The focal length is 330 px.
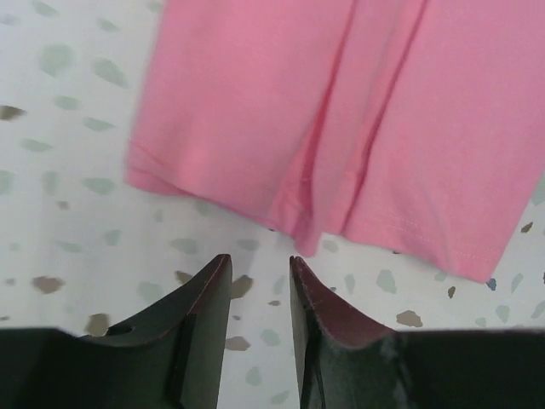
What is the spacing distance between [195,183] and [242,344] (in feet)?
0.372

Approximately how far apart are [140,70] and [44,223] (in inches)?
4.01

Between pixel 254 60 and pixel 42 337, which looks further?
pixel 254 60

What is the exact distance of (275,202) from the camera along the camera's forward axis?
19.2 cm

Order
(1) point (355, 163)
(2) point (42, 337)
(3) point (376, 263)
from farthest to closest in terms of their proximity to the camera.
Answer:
(3) point (376, 263)
(1) point (355, 163)
(2) point (42, 337)

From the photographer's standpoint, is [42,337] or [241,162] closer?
[42,337]

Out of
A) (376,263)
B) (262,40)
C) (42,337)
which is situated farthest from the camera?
(376,263)

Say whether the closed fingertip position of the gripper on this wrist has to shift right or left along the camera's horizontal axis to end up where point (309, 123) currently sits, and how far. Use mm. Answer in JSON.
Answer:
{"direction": "right", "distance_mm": 25}

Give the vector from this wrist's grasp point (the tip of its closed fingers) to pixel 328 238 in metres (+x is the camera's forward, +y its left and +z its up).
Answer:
(0.054, -0.039, 0.006)

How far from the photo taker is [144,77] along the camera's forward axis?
16.8 centimetres

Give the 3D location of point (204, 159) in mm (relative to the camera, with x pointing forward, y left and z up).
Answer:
(180, 40, 26)

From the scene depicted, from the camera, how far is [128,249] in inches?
7.64

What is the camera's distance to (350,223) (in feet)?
0.652

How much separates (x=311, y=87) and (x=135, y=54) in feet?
0.296

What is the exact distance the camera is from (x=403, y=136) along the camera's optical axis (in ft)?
0.613

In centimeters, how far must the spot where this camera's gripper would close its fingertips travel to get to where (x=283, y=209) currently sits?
5.3

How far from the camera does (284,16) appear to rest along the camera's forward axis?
164 mm

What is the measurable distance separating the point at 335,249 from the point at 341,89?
9.3cm

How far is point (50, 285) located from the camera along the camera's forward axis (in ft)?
0.646

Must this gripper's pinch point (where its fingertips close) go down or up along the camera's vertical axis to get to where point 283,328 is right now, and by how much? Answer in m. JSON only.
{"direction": "down", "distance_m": 0.056}

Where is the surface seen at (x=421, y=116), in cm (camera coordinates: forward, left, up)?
(18.4, -8.0, 5.1)

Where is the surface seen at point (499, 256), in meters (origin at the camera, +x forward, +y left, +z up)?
(0.214, -0.144, -0.032)

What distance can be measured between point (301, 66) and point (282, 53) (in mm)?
11

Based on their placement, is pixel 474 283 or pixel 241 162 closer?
pixel 241 162

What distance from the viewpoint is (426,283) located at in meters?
0.218

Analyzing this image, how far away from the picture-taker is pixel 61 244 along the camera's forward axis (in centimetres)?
19.0

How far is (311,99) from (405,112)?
0.054 m
